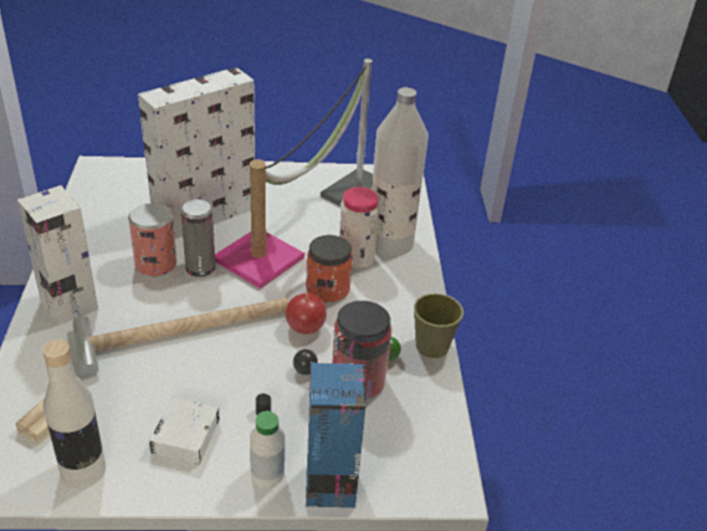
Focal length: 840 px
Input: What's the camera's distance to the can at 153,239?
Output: around 140 centimetres
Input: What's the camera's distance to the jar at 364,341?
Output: around 118 centimetres
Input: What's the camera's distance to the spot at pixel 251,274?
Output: around 145 centimetres
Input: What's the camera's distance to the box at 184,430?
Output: around 116 centimetres
